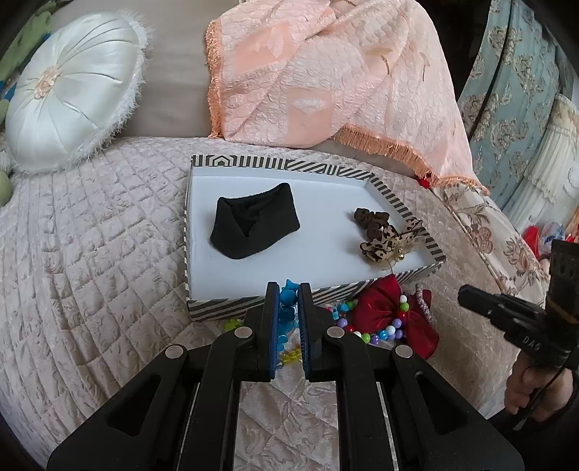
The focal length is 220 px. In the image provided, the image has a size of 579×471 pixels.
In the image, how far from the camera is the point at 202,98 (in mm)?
393

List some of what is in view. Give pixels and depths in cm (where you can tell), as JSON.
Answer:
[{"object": "round white cushion", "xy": [69, 91]}, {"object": "blue bead bracelet", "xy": [288, 304]}, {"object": "multicolour bead string", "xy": [387, 332]}, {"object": "striped box lid", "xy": [224, 303], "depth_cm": 14.9}, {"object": "brown scrunchie", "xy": [371, 219], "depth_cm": 30.1}, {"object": "peach fringed throw", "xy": [326, 73], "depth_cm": 38.8}]

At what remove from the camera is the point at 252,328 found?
0.080m

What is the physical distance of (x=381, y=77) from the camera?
395 mm

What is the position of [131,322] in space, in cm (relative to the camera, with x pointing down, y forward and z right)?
(7.0, 14.2, -12.8)

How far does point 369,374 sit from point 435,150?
2.398 ft

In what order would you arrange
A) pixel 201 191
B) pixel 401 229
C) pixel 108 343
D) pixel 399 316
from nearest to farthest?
pixel 108 343 < pixel 399 316 < pixel 201 191 < pixel 401 229

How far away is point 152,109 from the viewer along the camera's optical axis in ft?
1.240

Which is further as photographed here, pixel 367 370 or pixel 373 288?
pixel 373 288

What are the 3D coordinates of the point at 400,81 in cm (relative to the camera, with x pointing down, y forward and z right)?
(-40.0, 41.3, 29.3)

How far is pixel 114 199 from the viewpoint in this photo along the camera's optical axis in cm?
23.3

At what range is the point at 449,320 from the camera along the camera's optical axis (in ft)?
0.740

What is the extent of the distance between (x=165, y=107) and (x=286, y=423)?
57.2 cm

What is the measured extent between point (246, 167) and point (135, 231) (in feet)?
0.604

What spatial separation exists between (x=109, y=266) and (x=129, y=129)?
0.405 m

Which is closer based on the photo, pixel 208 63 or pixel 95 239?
pixel 95 239

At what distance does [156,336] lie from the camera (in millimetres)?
142

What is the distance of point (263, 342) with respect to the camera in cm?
7.4
